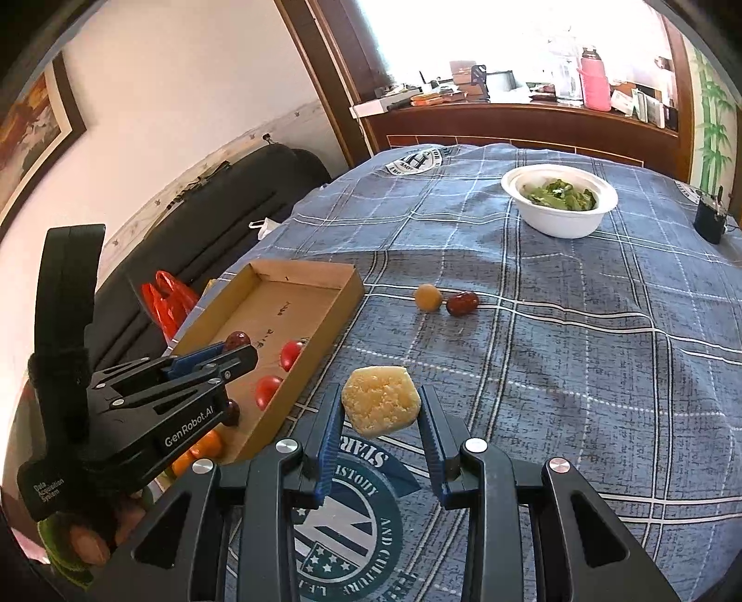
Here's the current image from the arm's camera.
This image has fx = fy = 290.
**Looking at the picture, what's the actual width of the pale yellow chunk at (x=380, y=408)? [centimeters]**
2.8 centimeters

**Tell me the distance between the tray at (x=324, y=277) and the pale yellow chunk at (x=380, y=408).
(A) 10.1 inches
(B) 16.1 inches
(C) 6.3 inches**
(A)

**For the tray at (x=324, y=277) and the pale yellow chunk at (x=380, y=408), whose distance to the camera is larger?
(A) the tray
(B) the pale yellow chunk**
(A)

